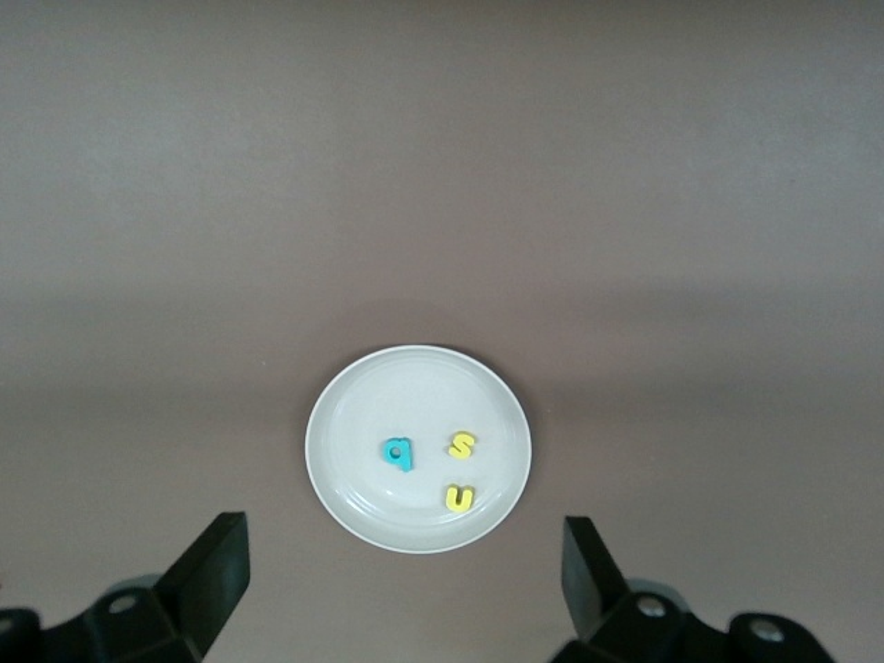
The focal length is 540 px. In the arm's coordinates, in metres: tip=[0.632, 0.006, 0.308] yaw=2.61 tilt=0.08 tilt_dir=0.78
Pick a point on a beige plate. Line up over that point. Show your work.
Beige plate: pixel (358, 484)
Spot straight below the gripper: (436, 333)
Offset right in the image ~ -0.075 m
Offset up in the image ~ -0.140 m
Image right, in the arm's axes = (cos(yaw), sin(yaw)) = (cos(2.61), sin(2.61)) = (-0.862, 0.507)
Image up, in the arm's axes = (-sin(yaw), cos(yaw)) = (-0.507, -0.862)
Move = offset right * image right + offset up * image up = -0.075 * (-0.862, 0.507) + (-0.140) * (-0.507, -0.862) = (0.136, 0.083) m
Goal = tip + move = (0.632, 0.006) + (0.136, 0.083) = (0.768, 0.089) m
Length of the move = sqrt(0.136**2 + 0.083**2) = 0.159 m
Lined up already (within 0.02 m)? 0.159 >= 0.02, so no
